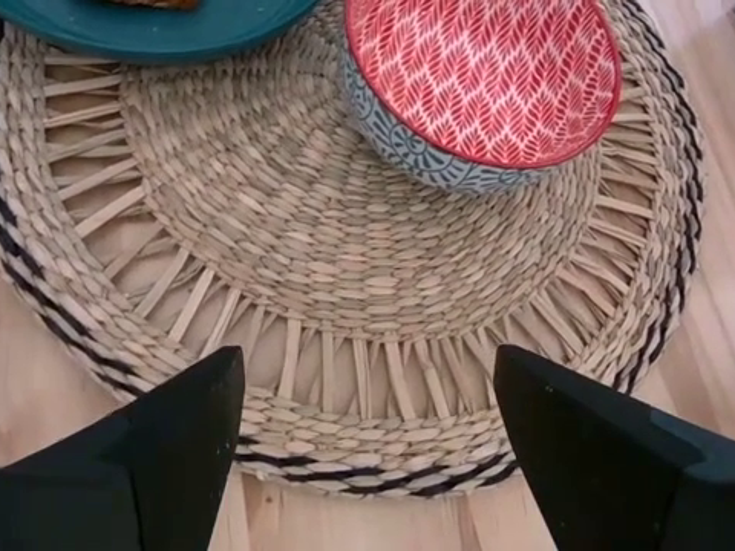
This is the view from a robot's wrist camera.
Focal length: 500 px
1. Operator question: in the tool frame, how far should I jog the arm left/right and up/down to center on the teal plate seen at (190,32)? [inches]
3.0 to the left and 3.3 up
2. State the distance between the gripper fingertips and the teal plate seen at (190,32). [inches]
7.9
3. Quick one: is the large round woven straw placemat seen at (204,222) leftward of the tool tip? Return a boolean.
True
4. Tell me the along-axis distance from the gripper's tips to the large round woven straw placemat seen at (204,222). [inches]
4.5
